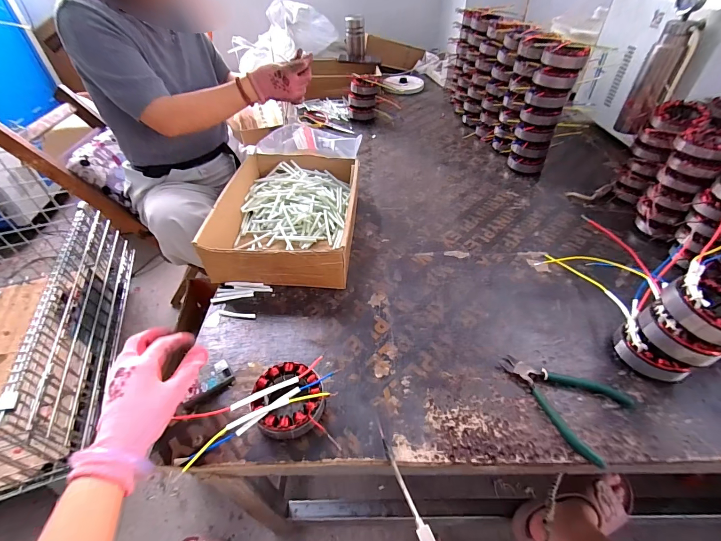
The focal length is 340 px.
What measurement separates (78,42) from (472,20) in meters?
0.958

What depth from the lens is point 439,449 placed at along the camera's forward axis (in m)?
0.398

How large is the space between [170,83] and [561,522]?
1.238 meters

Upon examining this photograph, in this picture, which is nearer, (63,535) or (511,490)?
(63,535)

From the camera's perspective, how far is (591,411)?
1.401 feet

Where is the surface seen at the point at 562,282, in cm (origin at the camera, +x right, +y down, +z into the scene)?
(35.3, 2.1, 59.0)

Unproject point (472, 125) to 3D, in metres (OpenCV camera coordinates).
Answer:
(0.340, -0.440, 1.020)

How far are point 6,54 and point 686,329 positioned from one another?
2.380 meters

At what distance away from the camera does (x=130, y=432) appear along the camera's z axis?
1.044 ft

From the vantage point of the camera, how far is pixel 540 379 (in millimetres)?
457

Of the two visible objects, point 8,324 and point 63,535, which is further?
point 8,324

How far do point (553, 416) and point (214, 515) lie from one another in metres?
0.837

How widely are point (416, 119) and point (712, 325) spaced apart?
0.942 m

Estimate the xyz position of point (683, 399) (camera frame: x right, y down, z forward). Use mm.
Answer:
(421, 168, 440)

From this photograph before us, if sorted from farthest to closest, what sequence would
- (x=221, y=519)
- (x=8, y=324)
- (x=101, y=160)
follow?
(x=8, y=324) > (x=101, y=160) > (x=221, y=519)

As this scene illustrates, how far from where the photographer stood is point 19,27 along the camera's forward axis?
1477 millimetres

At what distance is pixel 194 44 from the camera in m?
0.871

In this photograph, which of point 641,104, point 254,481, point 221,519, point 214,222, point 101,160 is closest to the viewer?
point 254,481

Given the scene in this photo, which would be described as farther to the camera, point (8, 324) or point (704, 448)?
point (8, 324)

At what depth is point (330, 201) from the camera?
2.284 feet

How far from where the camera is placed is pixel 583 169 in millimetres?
911

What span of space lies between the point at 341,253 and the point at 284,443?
0.883 feet

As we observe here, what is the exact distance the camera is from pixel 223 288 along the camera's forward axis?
0.567m
